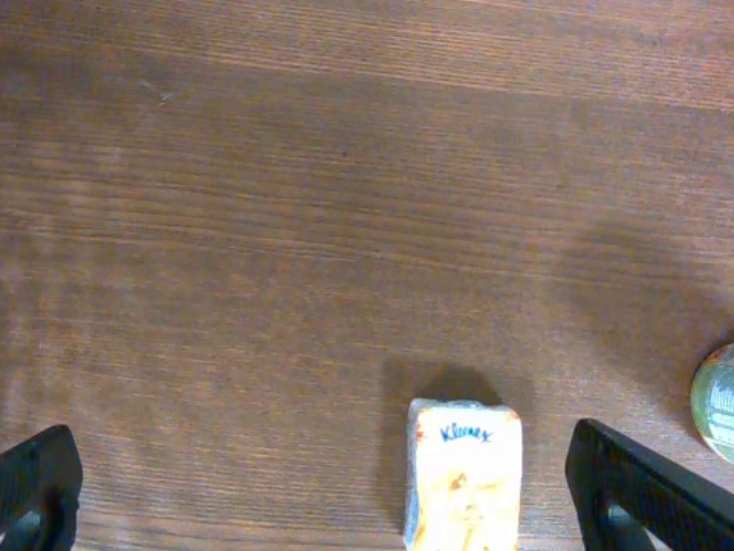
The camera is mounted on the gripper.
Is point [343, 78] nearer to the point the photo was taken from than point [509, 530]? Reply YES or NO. NO.
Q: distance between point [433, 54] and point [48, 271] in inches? Approximately 9.7 inches.
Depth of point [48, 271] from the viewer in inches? Approximately 10.1 inches.
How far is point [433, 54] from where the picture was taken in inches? Approximately 11.3 inches.
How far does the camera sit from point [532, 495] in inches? Approximately 10.6 inches.
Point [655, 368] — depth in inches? Approximately 11.0 inches.
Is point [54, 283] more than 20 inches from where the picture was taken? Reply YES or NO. NO.
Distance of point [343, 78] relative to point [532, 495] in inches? Approximately 9.8 inches.
